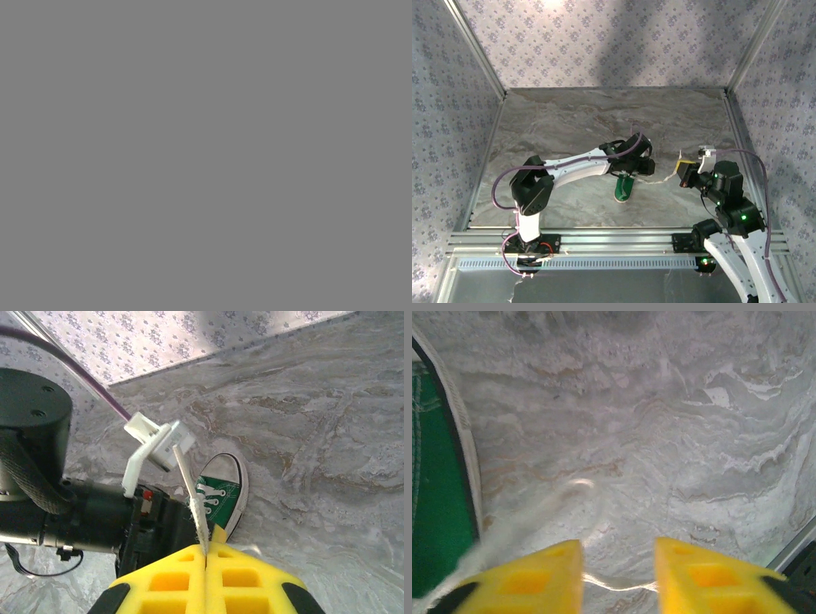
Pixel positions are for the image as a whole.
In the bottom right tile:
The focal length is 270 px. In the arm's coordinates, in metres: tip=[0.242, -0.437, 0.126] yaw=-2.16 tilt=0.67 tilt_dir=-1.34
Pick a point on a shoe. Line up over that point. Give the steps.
Shoe: pixel (426, 506)
Where the gripper would land: (544, 506)
Offset right in the image ~ -0.066 m
Offset up in the image ~ 0.009 m
Image right, in the arm's axes = (cos(yaw), sin(yaw)) = (cos(-2.16), sin(-2.16)) = (-0.556, -0.831)
Image up, in the arm's axes = (-sin(yaw), cos(yaw)) = (0.831, -0.556)
Move = offset right * image right + offset up * image up = -0.066 * (-0.556, -0.831) + 0.009 * (0.831, -0.556) = (0.044, 0.050) m
Target = tip + move = (0.242, -0.437) + (0.044, 0.050) = (0.286, -0.387) m
Length of the move = sqrt(0.044**2 + 0.050**2) = 0.067 m
Lined up already (within 0.02 m)? 0.067 >= 0.02, so no
